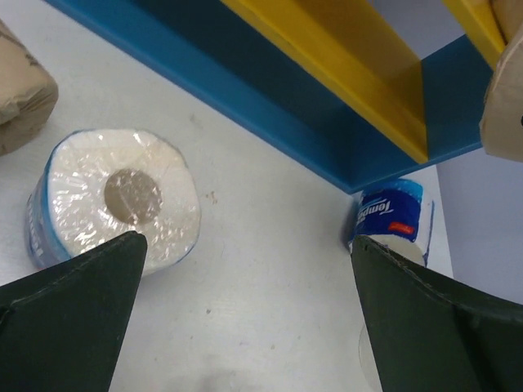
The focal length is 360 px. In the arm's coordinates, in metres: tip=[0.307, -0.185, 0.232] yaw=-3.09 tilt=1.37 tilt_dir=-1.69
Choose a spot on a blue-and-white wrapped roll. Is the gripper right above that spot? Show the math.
Blue-and-white wrapped roll: pixel (122, 200)
Spot straight below the gripper: (93, 298)
Offset right in the picture ≈ -0.023 m, ignoring height (the point only appears right of the landing spot because of the viewpoint)
Offset up in the picture ≈ 0.048 m
Picture right, in the arm's axes = (cos(yaw), sin(yaw)) = (cos(-3.09), sin(-3.09)) = (-0.999, -0.052)
Picture up, in the arm's axes = (-sin(yaw), cos(yaw)) = (0.052, -0.999)
Move = offset right · picture right + offset up · picture up = -0.023 · (-0.999, -0.052) + 0.048 · (0.052, -0.999) = (0.025, -0.047) m
Goal = tip + move = (0.307, -0.185) + (0.025, -0.047) = (0.332, -0.232) m
Length of the move = √(0.025² + (-0.047)²) = 0.053 m
Lined up (within 0.02 m)? 0.053 ≥ 0.02, so no
